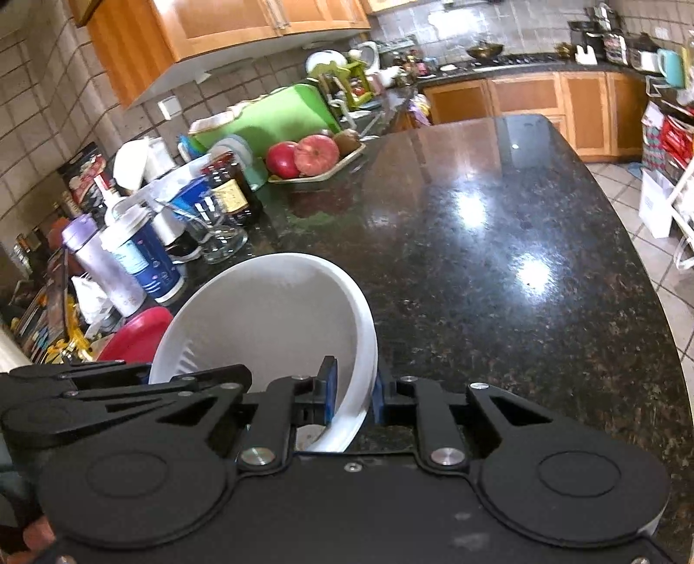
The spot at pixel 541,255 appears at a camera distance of 25.2 cm.
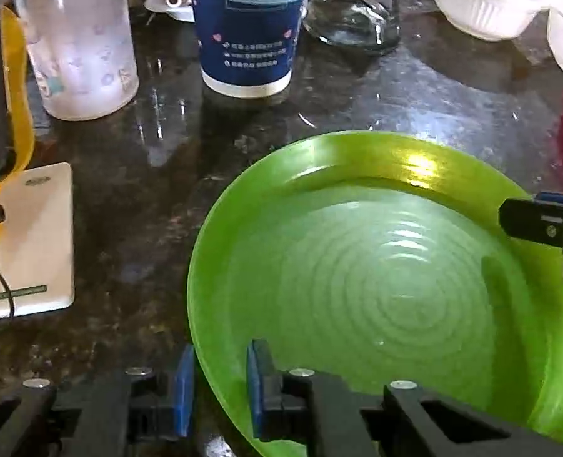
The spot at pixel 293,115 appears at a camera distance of 28.1 cm.
